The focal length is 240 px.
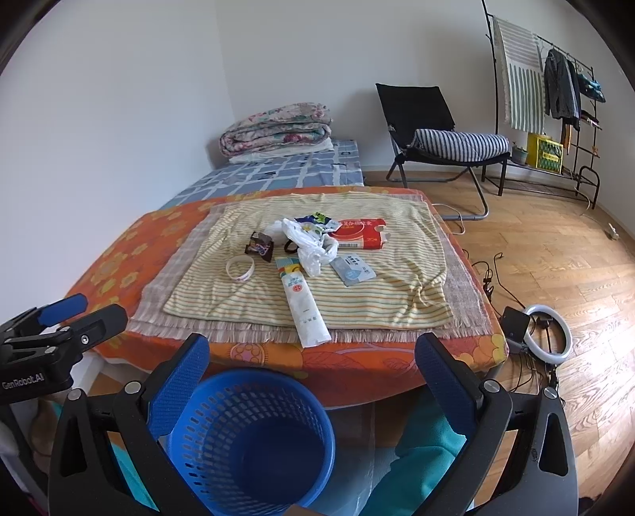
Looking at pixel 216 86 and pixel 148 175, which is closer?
pixel 148 175

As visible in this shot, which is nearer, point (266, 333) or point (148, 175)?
point (266, 333)

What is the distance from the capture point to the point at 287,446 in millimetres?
427

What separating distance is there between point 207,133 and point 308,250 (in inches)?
61.02

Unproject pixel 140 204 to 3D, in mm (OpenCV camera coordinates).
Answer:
(-829, -286, 944)

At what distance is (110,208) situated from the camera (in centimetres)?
76.6

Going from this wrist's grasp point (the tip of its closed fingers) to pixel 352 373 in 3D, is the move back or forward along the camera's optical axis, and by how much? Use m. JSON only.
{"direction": "forward", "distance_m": 0.167}

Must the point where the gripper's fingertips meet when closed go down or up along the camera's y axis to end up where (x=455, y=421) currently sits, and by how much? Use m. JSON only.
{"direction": "down", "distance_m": 0.024}

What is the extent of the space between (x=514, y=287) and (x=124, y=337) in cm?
120.3

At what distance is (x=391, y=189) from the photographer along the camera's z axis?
0.760 m

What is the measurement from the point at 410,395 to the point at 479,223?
3.437 feet

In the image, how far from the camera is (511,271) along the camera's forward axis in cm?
76.8

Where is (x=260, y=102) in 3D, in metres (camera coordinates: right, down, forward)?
(-0.437, -1.351, 1.688)

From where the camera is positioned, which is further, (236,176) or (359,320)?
(236,176)

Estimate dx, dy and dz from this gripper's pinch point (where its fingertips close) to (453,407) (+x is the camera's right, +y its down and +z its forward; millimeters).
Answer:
(53, 19, -58)

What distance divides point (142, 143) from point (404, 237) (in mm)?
1236

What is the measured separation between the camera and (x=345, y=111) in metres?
1.668

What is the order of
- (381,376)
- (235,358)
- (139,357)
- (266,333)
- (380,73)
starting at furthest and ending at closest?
(380,73) > (139,357) > (266,333) > (235,358) > (381,376)

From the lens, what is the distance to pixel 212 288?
0.424m

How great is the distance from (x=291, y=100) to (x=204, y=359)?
2.087 meters

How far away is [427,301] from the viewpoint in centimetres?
35.0

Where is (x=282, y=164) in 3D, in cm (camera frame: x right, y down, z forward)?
(-16.7, -56.2, 129.3)

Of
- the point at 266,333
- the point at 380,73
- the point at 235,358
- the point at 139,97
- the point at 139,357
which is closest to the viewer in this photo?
the point at 235,358

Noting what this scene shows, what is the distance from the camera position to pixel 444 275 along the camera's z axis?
0.383 meters

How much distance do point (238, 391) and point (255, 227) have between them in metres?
0.388

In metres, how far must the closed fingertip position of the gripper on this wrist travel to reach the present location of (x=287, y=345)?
0.217

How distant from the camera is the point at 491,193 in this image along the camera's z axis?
1.394 m
